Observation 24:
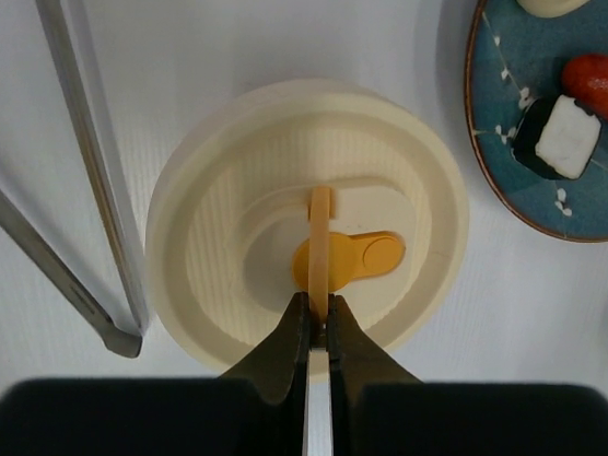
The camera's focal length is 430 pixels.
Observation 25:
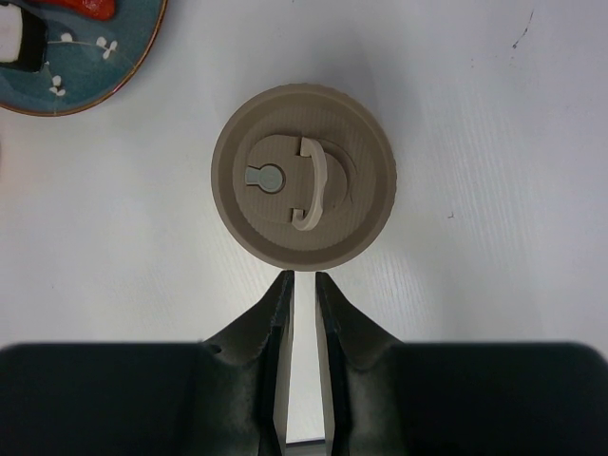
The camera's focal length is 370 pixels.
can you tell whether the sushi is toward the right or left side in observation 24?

Right.

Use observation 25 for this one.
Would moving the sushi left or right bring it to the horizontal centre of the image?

Right.

